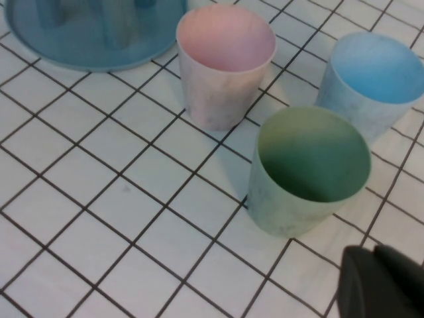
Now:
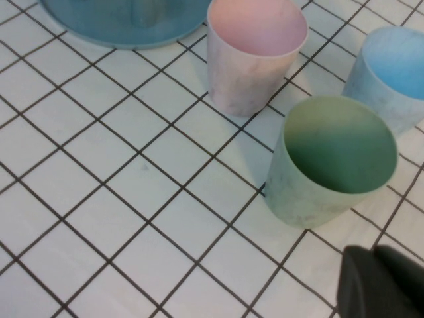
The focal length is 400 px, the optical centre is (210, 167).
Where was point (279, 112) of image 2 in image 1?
[257, 124]
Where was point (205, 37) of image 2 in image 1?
[177, 55]
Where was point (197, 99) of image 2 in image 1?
[175, 116]
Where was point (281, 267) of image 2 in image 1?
[268, 278]
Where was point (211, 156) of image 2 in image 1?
[192, 173]
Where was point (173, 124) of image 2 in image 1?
[152, 144]
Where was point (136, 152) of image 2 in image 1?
[117, 174]
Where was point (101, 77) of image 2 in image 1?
[77, 102]
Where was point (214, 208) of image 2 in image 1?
[198, 224]
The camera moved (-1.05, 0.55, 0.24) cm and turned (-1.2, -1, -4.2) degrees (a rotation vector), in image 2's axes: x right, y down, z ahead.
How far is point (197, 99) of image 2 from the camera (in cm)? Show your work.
In image 1: (175, 116)
Lens distortion: small
Without the rotation = (175, 116) rotated by (1.2, 1, 4.2) degrees = (186, 105)
Shift in x = 186 - 197 = -11 px
Pixels from centre = 186 - 210 = -24 px
Depth = (focal length · move right - pixels from centre · move ahead) / shift = (400 · (-1.05) - (-24) · 0.24) / (-11) = (-420 - (-5.76)) / (-11) = -414.24 / (-11) = 37.7 cm
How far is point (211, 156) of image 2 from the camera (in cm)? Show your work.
In image 1: (192, 173)
Lens distortion: small
Without the rotation = (192, 173) rotated by (1.2, 1, 4.2) degrees = (199, 164)
Shift in x = 199 - 211 = -12 px
Pixels from centre = 199 - 210 = -11 px
Depth = (focal length · move right - pixels from centre · move ahead) / shift = (400 · (-1.05) - (-11) · 0.24) / (-12) = (-420 - (-2.64)) / (-12) = -417.36 / (-12) = 34.8 cm
